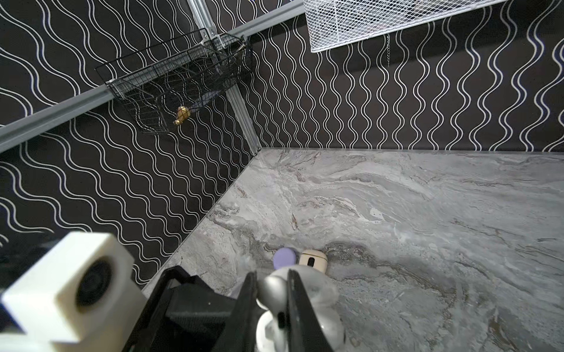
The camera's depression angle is 36 degrees.
